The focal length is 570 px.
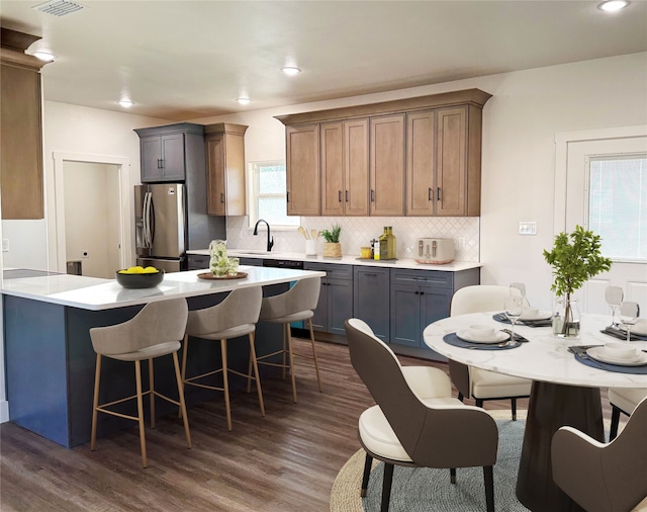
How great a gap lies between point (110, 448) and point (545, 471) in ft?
7.87

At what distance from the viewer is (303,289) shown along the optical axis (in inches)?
167

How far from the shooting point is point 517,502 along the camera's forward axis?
8.80 feet

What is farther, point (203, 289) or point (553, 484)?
point (203, 289)

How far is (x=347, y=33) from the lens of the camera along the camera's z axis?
13.5 ft

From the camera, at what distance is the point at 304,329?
639cm

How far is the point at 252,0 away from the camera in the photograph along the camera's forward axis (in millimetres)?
3467

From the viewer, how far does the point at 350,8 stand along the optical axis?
3604 millimetres

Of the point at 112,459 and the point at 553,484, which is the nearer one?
the point at 553,484

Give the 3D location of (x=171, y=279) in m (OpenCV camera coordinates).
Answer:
(-1.13, 0.18, 4.22)

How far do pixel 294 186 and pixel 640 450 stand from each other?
5110 mm

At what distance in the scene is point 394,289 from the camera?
5461 mm

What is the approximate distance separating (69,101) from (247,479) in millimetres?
5328

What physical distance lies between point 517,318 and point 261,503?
1.52 metres

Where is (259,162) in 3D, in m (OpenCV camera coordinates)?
(-0.81, -1.18, 7.16)

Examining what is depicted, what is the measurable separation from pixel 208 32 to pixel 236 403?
267cm

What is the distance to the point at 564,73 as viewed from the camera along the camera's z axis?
498 centimetres

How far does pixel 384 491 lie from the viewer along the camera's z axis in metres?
2.36

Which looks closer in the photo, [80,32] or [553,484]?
[553,484]

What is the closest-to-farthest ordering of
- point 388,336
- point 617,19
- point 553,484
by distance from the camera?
point 553,484, point 617,19, point 388,336

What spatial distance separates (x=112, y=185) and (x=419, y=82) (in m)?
4.76

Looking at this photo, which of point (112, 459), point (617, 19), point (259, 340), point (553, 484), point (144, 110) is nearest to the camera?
point (553, 484)

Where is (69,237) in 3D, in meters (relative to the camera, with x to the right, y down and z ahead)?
(-3.46, -0.25, 7.75)
